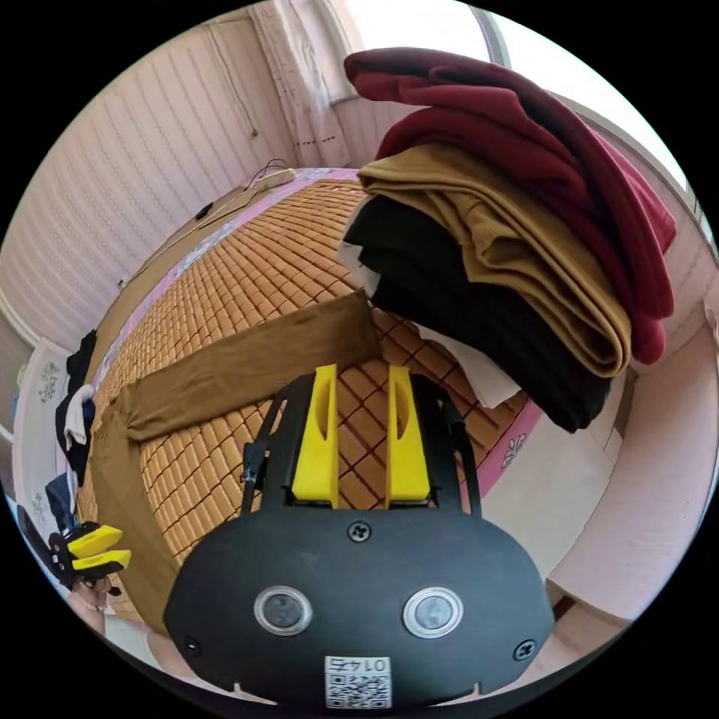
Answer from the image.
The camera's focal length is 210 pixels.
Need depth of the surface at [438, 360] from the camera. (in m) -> It's roughly 0.219 m from the lens.
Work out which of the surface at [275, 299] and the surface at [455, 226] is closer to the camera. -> The surface at [455, 226].
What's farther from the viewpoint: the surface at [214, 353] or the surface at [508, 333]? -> The surface at [214, 353] is deeper.
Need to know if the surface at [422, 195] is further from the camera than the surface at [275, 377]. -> No
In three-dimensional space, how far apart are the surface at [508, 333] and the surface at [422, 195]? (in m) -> Best guess: 0.111 m.
